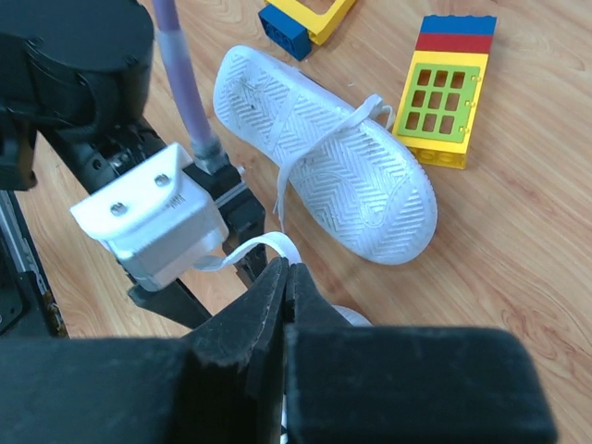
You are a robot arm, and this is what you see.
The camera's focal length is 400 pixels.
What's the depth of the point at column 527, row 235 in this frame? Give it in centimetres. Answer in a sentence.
The point at column 527, row 235 lies at roughly 31.4 centimetres from the camera.
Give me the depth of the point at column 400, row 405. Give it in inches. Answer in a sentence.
In camera coordinates, the point at column 400, row 405 has a depth of 1.2 inches.
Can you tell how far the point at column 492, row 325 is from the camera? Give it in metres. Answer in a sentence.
In this image, the depth of the point at column 492, row 325 is roughly 0.305 metres.
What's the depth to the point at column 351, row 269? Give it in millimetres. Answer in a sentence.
The estimated depth of the point at column 351, row 269 from the camera is 355 millimetres.
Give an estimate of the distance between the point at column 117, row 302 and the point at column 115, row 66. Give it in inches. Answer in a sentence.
The straight-line distance between the point at column 117, row 302 and the point at column 115, row 66 is 12.7 inches.
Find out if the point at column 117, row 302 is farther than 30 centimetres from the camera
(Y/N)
Y
